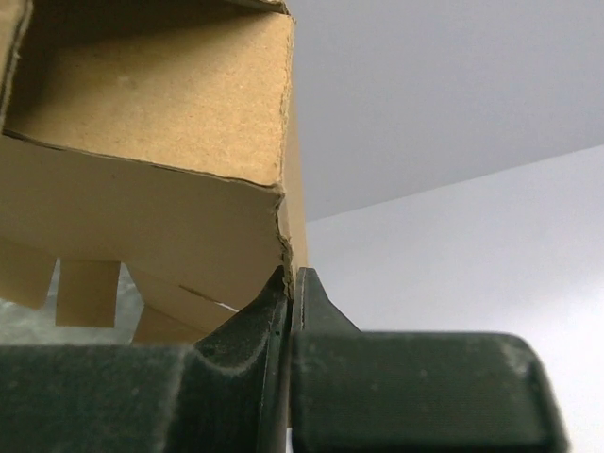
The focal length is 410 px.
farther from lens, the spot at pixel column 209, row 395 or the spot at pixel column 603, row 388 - the spot at pixel column 603, row 388
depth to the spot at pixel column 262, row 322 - 90 millimeters
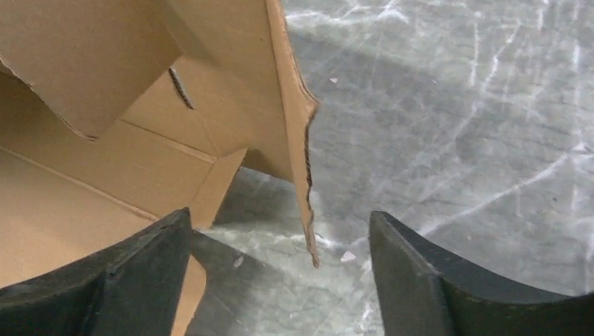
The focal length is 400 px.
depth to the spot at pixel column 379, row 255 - 128 millimeters
